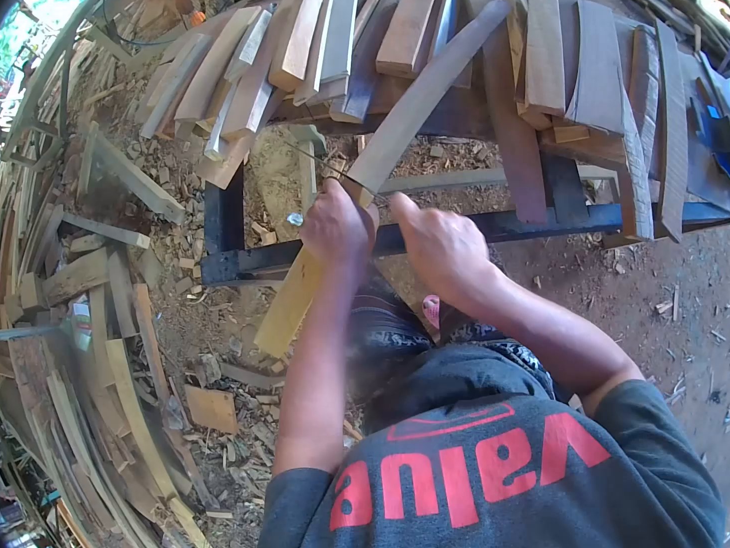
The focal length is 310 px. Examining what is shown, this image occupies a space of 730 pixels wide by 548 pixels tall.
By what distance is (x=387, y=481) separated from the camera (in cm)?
19.7

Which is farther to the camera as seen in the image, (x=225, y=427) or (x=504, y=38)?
(x=225, y=427)

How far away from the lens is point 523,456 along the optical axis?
0.598 ft

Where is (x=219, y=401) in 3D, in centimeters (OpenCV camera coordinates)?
(-65.7, 55.2, 117.0)

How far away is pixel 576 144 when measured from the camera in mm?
288

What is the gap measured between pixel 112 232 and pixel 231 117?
1.534m

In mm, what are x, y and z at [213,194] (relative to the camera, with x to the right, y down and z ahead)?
(-252, -129, 452)

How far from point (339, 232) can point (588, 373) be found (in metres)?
0.311

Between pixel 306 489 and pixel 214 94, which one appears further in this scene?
pixel 214 94

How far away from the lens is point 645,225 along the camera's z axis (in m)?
0.258

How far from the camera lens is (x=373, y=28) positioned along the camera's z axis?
0.366 meters

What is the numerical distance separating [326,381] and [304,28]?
1.581 feet

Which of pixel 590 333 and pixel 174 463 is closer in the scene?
pixel 590 333

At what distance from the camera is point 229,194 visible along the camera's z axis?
1.589 feet

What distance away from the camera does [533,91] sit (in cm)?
27.1

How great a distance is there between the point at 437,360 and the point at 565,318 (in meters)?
0.224

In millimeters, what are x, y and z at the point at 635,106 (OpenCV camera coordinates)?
(437, -289, 303)

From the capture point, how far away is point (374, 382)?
0.523m

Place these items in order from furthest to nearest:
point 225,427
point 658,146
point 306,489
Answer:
1. point 225,427
2. point 658,146
3. point 306,489

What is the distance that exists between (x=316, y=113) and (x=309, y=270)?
22.9 centimetres

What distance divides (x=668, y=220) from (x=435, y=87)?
415 millimetres

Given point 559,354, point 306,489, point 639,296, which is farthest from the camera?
point 639,296

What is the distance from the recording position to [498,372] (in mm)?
357
